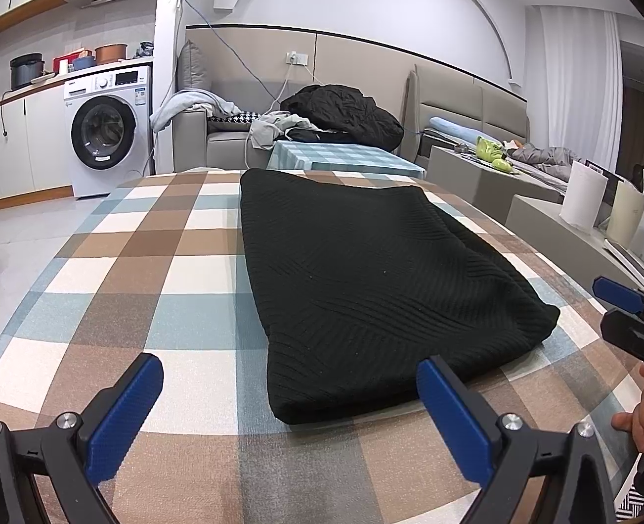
the point at (57, 82) camera range: 4 ft
the point at (502, 53) observed depth: 10 ft
depth of the point at (50, 205): 5 ft
